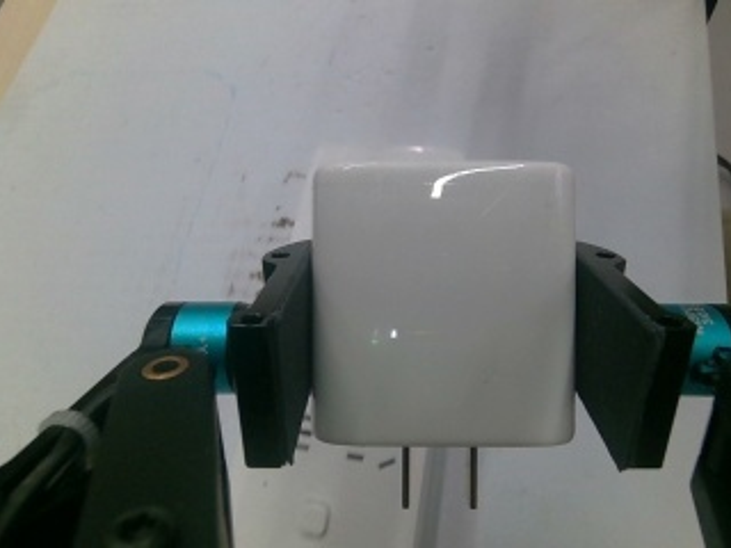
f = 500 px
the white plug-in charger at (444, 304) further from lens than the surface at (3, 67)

nope

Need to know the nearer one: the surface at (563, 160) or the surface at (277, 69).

Closer: the surface at (563, 160)

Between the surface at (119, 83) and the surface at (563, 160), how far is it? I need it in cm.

That's roughly 32.3 cm.

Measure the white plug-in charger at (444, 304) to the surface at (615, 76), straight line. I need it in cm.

roughly 28.2 cm

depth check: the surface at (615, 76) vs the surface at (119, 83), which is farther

The surface at (119, 83), I'd say.

